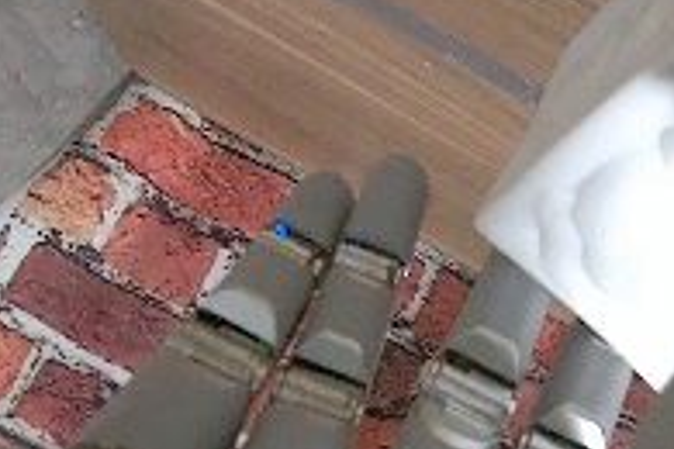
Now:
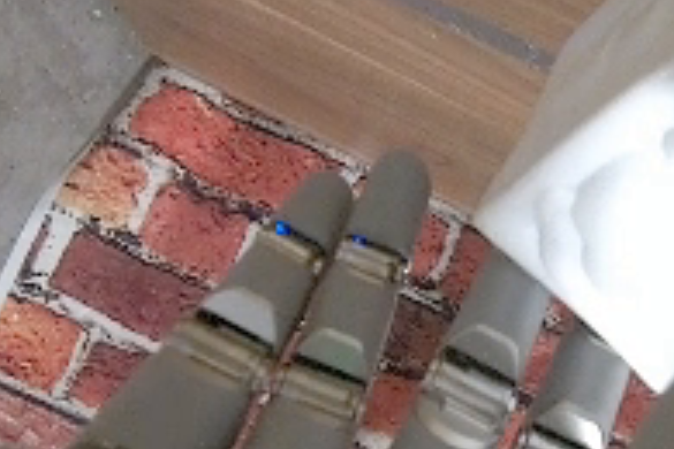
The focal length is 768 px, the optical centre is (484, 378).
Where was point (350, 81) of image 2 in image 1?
[337, 109]
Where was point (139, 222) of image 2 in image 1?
[104, 239]
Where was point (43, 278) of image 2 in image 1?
out of view
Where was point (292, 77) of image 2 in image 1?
[276, 102]
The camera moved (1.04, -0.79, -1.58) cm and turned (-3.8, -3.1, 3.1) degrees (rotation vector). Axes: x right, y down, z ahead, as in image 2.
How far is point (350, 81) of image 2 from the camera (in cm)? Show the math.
Same point in image 1: (337, 109)
Lens distortion: small, but non-square pixels can throw off triangulation
Depth ≈ 51.2 cm
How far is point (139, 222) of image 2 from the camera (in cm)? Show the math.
Same point in image 1: (104, 239)
Lens distortion: small, but non-square pixels can throw off triangulation
Depth ≈ 64.2 cm
